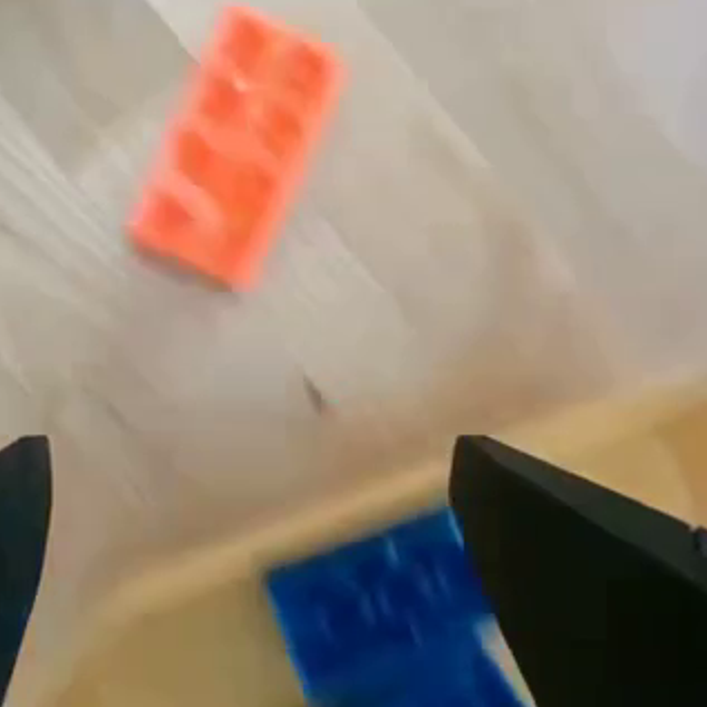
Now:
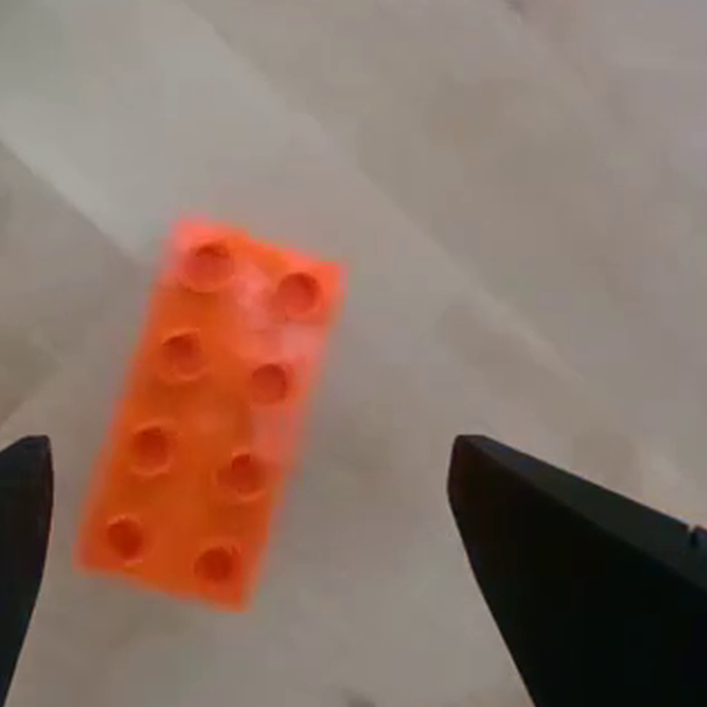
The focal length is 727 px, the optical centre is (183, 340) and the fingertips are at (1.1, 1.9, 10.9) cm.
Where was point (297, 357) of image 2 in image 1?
[304, 114]
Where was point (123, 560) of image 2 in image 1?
[170, 237]
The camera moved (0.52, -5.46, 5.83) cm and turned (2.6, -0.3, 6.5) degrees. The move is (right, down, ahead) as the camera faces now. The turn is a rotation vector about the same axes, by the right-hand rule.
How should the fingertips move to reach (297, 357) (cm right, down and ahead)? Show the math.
Same point in image 1: (304, 114)
Lens distortion: small
Without the rotation = (304, 114) rotated by (-2.6, 0.3, -6.5) degrees = (282, 137)
Parallax in y = 137 - 357 = -220 px
Pixels from centre = 137 - 340 = -203 px
Depth = (focal length * move down - pixels from centre * move ahead) / parallax = (727 * (-5.46) - (-203) * 5.83) / (-220) = (-3969.42 - (-1183.49)) / (-220) = -2785.93 / (-220) = 12.7 cm
Right of the camera = (x - centre x) * depth / focal length = (297 - 183) * 12.7 / 727 = 2.0 cm
Down from the camera = (y - centre y) * depth / focal length = (357 - 340) * 12.7 / 727 = 0.3 cm
Offset = (right, down, depth) - fingertips = (2.0, 0.3, 12.7) - (1.1, 1.9, 10.9) = (0.9, -1.6, 1.8) cm
Between the fingers? no
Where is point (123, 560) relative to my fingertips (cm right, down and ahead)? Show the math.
Same point in image 1: (170, 237)
Lens distortion: small
Without the rotation = (170, 237) rotated by (-2.6, 0.3, -6.5) degrees = (164, 272)
Parallax in y = 272 - 560 = -288 px
Pixels from centre = 272 - 340 = -68 px
Depth = (focal length * move down - pixels from centre * move ahead) / parallax = (727 * (-5.46) - (-68) * 5.83) / (-288) = (-3969.42 - (-396.44)) / (-288) = -3572.98 / (-288) = 12.4 cm
Right of the camera = (x - centre x) * depth / focal length = (123 - 183) * 12.4 / 727 = -1.0 cm
Down from the camera = (y - centre y) * depth / focal length = (560 - 340) * 12.4 / 727 = 3.8 cm
Offset = (right, down, depth) - fingertips = (-1.0, 3.8, 12.4) - (1.1, 1.9, 10.9) = (-2.1, 1.9, 1.5) cm
Between the fingers? no
